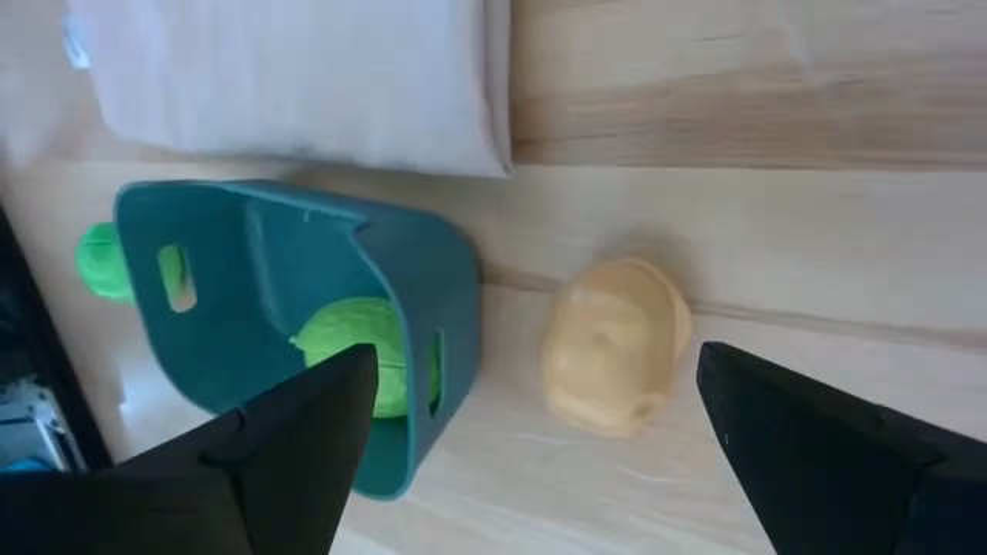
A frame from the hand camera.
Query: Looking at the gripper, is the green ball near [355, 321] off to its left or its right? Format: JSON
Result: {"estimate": "left"}
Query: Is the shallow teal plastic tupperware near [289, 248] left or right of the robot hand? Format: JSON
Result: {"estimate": "left"}
